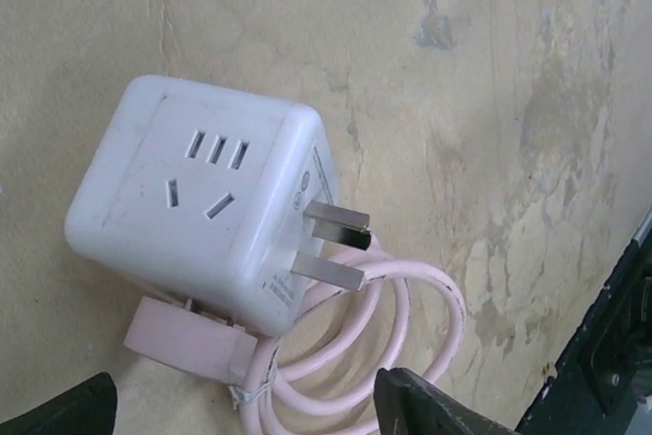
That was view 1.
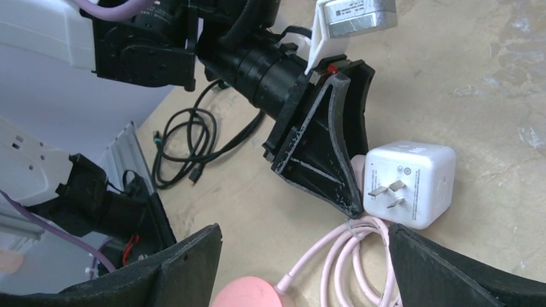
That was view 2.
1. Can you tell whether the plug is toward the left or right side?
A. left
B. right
B
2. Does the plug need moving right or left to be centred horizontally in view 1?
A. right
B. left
A
